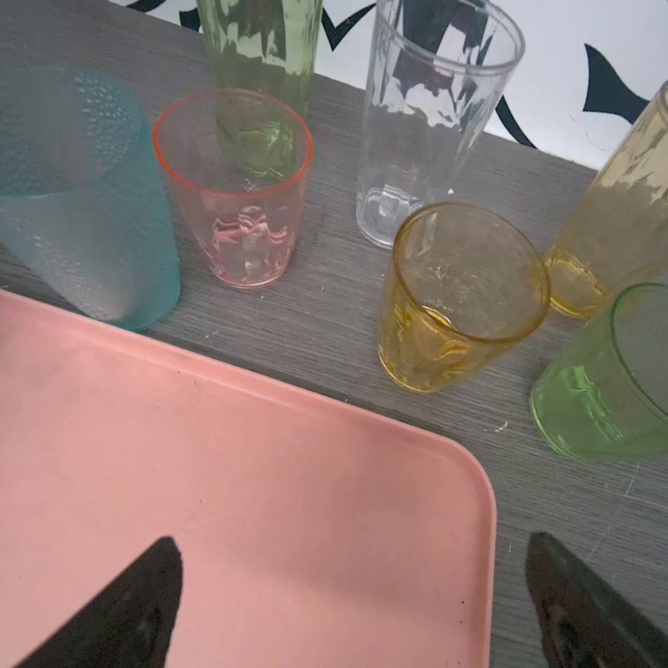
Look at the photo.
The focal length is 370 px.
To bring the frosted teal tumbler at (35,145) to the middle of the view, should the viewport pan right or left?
left
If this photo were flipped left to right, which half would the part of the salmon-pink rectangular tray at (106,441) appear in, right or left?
right
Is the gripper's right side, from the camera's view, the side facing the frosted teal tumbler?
no
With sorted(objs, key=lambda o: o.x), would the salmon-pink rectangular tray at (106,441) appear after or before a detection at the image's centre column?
before
